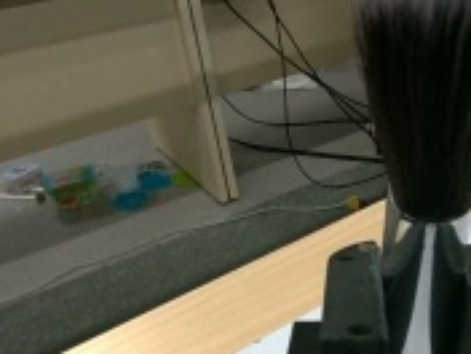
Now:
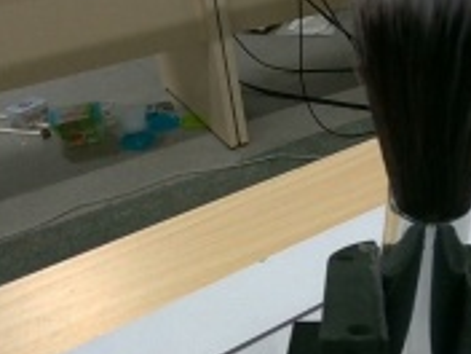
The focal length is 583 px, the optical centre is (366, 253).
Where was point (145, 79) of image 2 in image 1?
[136, 139]
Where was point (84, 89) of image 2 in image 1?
[77, 154]
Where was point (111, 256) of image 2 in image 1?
[119, 339]
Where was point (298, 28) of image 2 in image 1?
[282, 83]
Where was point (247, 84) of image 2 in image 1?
[236, 140]
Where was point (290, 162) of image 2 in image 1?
[280, 214]
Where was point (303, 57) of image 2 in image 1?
[288, 111]
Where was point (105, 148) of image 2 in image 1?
[99, 210]
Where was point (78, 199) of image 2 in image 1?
[74, 261]
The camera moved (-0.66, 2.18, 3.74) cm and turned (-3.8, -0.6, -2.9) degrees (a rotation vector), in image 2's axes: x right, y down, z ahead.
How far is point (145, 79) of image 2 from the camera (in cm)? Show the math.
Same point in image 1: (136, 139)
Lens distortion: small
Without the rotation = (136, 139) rotated by (3.8, 0.6, 2.9) degrees = (147, 87)
Shift in y = 87 - 79 = 8 px, too small to triangulate
Depth by eye ≈ 211.3 cm
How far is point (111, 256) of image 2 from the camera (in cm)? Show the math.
Same point in image 1: (119, 339)
Lens distortion: small
Without the rotation = (119, 339) rotated by (3.8, 0.6, 2.9) degrees = (125, 287)
Shift in y = 287 - 256 = 31 px
Pixels from centre = 287 - 253 = 34 px
Depth = (focal length · move down - pixels from centre · move ahead) / shift = (583 · 2.18 - 34 · 3.74) / 31 = (1270.94 - 127.16) / 31 = 1143.78 / 31 = 36.9 cm
